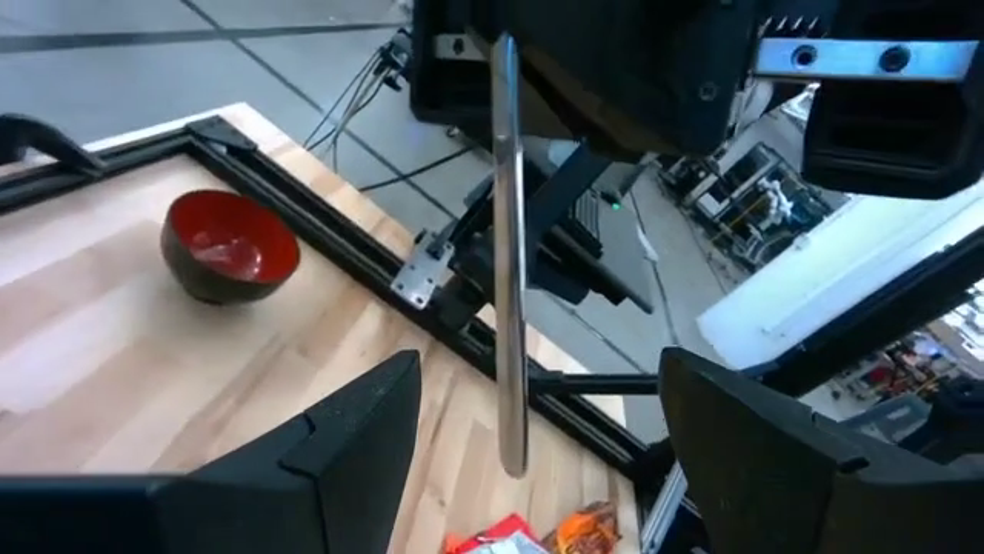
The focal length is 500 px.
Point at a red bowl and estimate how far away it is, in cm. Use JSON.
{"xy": [231, 248], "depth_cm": 47.9}
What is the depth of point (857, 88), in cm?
13.7
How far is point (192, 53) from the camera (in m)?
2.395
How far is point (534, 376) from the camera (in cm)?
66.1
